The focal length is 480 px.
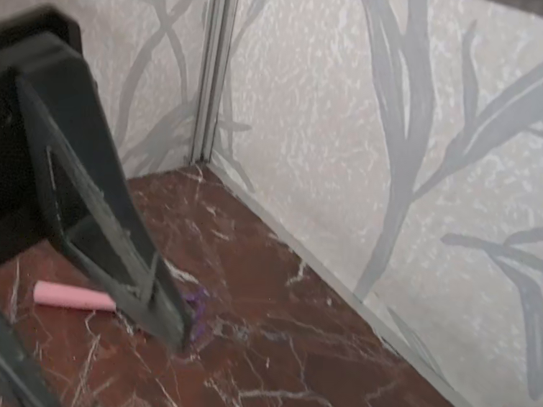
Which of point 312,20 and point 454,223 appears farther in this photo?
point 312,20

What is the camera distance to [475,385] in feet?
2.051

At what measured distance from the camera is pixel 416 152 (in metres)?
0.635

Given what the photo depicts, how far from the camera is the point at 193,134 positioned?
0.930 m

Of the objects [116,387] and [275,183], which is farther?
[275,183]

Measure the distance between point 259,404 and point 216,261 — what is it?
8.51 inches

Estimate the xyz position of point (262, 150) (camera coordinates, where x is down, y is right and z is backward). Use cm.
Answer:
(-8.0, -2.4, -83.5)

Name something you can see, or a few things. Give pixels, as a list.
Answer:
- pink stick (72,295)

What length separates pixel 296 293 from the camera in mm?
680

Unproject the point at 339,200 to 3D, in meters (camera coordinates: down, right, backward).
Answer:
(-0.001, 0.084, -0.734)

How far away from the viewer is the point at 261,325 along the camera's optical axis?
618 millimetres

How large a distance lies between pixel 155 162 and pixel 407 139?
0.458 meters

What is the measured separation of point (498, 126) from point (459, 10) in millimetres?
116

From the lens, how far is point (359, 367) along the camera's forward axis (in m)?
0.607

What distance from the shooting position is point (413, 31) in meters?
0.610

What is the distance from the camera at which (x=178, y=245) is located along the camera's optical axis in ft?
2.296

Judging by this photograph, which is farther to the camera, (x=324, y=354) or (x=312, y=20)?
(x=312, y=20)

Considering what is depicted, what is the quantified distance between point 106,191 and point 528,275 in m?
0.536
